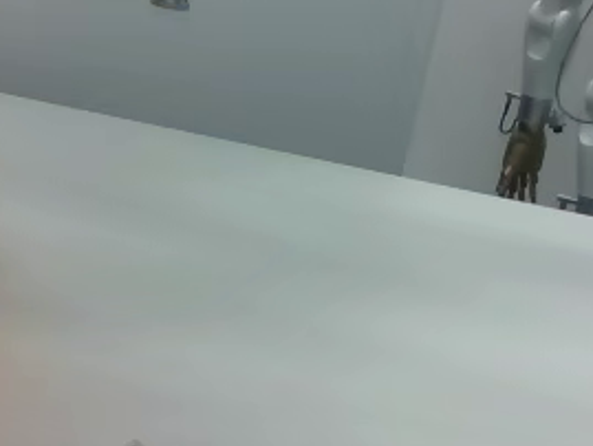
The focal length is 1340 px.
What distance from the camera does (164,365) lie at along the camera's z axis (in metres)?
0.52

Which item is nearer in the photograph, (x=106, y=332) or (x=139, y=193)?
(x=106, y=332)

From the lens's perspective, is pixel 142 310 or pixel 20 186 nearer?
pixel 142 310

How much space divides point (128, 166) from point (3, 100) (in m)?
0.13

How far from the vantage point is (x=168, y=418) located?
482 millimetres

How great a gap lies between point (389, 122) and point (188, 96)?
0.455 feet

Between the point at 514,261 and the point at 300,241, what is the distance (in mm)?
117

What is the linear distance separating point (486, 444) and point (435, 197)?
0.30 metres

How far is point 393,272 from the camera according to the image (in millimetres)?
669

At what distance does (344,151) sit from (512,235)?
0.20m

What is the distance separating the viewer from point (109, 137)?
0.80 metres

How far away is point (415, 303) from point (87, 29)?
0.36 metres

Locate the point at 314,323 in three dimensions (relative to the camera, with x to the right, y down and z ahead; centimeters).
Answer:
(0.8, 4.4, 59.1)

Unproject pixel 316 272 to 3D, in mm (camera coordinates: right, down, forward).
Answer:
(10, 24, 649)

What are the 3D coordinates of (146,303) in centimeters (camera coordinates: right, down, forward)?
(-6.4, 3.5, 57.4)

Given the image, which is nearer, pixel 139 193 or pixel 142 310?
pixel 142 310

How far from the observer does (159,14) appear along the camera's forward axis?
887mm

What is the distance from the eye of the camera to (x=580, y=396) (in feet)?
1.88

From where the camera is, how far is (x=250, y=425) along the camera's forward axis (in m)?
0.49

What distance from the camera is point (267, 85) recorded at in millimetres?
909

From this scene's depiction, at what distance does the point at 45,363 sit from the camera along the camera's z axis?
1.656ft
